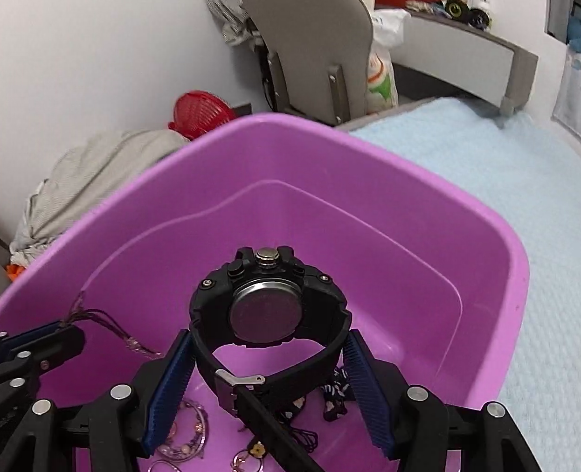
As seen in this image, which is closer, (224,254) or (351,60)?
(224,254)

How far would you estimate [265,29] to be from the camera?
2.305ft

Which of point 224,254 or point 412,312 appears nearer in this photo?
point 412,312

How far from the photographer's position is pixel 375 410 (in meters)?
0.072

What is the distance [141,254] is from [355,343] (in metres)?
0.183

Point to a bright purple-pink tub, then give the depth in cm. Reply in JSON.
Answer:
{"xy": [496, 287], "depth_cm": 13.1}

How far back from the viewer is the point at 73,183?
0.687 metres

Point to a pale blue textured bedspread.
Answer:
(570,278)

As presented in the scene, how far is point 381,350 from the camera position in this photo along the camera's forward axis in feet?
0.887

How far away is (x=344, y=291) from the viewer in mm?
295

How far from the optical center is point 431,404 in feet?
0.212

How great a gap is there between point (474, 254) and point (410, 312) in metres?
0.093

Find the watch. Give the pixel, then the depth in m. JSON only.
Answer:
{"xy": [267, 306], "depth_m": 0.117}

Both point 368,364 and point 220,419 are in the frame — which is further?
point 220,419

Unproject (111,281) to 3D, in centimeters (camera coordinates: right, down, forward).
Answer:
(-14.3, 3.3, 19.5)

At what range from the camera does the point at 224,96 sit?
114.1cm

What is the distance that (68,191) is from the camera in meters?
0.673

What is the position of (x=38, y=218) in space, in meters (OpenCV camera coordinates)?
(-0.765, -0.082, 0.622)

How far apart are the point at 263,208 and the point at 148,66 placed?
983mm

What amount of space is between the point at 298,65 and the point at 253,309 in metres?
0.801
